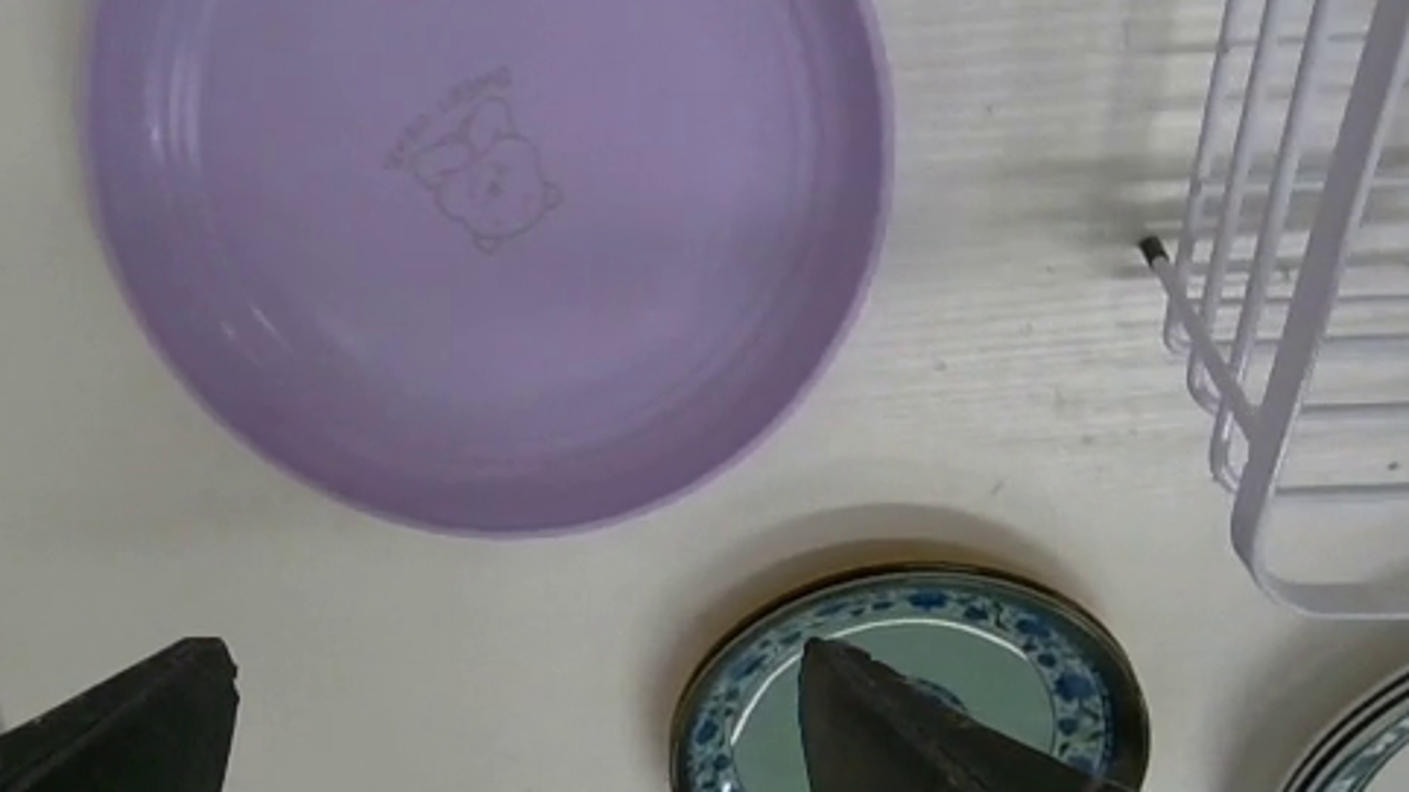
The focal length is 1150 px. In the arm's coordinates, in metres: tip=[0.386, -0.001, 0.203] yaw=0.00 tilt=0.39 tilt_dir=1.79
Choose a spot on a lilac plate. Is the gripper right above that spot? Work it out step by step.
Lilac plate: pixel (489, 118)
Going straight down, the gripper lands at: (590, 258)
Error right in the image ≈ -0.027 m
Error up in the image ≈ 0.036 m
Image right, in the arm's axes = (cos(yaw), sin(yaw)) = (cos(0.00), sin(0.00)) = (1.000, 0.000)
Image up, in the arm's axes = (-sin(yaw), cos(yaw)) = (0.000, 1.000)
Move = error right * image right + error up * image up = -0.027 * (1.000, 0.000) + 0.036 * (0.000, 1.000) = (-0.027, 0.036) m
New position = tip + move = (0.386, -0.001) + (-0.027, 0.036) = (0.359, 0.035) m
Length of the move = sqrt((-0.027)^2 + 0.036^2) = 0.045 m
Lined up (within 0.02 m)? 0.045 >= 0.02, so no
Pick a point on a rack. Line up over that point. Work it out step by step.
Rack: pixel (1313, 270)
Going straight down, the gripper lands at: (590, 258)
Error right in the image ≈ 0.129 m
Error up in the image ≈ 0.031 m
Image right, in the arm's axes = (cos(yaw), sin(yaw)) = (cos(0.00), sin(0.00)) = (1.000, 0.000)
Image up, in the arm's axes = (-sin(yaw), cos(yaw)) = (0.000, 1.000)
Move = error right * image right + error up * image up = 0.129 * (1.000, 0.000) + 0.031 * (0.000, 1.000) = (0.129, 0.031) m
New position = tip + move = (0.386, -0.001) + (0.129, 0.031) = (0.515, 0.030) m
Length of the move = sqrt(0.129^2 + 0.031^2) = 0.133 m
Lined up before moving (within 0.02 m)? 0.133 >= 0.02, so no
